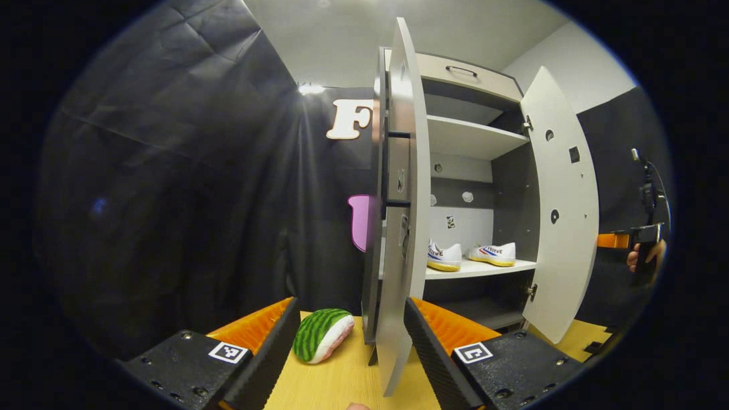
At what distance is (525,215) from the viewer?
21.52 inches

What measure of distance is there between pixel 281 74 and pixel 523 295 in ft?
4.891

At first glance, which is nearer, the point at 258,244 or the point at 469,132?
the point at 469,132

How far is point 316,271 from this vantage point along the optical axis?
1.017m

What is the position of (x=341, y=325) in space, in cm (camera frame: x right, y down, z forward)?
(-5.8, 37.6, 50.0)

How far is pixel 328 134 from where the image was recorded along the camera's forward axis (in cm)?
110.0

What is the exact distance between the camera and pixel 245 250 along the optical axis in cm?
75.0

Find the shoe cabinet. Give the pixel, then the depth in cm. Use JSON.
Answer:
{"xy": [468, 139], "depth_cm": 62.7}

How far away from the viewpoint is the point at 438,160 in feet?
2.479

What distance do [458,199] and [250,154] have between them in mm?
845

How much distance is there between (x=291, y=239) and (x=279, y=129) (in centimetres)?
65.0

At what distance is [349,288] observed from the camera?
101.2 cm

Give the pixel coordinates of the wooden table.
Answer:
[327,397]

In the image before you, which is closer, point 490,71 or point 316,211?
point 490,71

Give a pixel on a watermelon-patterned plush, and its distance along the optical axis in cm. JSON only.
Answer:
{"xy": [323, 334], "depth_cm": 43.8}

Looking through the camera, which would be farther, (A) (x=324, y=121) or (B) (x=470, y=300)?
(A) (x=324, y=121)

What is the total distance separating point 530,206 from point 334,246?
0.872m

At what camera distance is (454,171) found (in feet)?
2.458

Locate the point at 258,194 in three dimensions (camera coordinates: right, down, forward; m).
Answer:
(-0.464, -0.052, 0.857)

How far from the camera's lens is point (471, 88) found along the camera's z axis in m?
0.557
